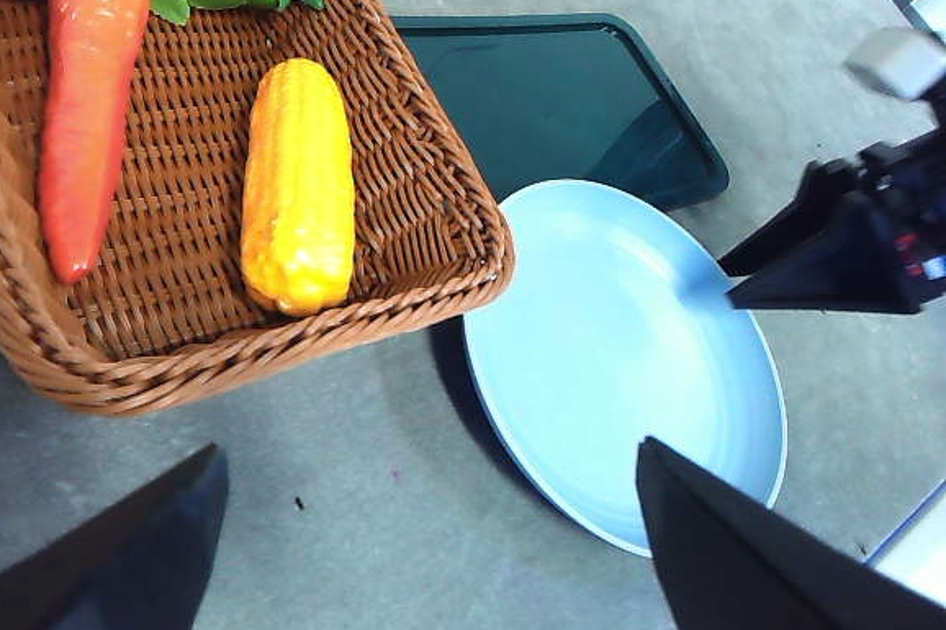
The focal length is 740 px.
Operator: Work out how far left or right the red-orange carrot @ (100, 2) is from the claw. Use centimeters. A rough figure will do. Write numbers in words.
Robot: left: thirteen centimetres
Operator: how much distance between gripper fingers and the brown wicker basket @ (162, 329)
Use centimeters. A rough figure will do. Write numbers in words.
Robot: nineteen centimetres
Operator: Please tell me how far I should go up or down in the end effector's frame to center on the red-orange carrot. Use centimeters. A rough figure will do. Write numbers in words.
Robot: up: seven centimetres
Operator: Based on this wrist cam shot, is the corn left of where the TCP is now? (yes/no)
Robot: yes
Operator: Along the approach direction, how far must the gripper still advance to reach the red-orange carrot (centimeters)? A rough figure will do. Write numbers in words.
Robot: twenty-one centimetres
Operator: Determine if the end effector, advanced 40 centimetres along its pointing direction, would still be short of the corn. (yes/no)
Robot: no
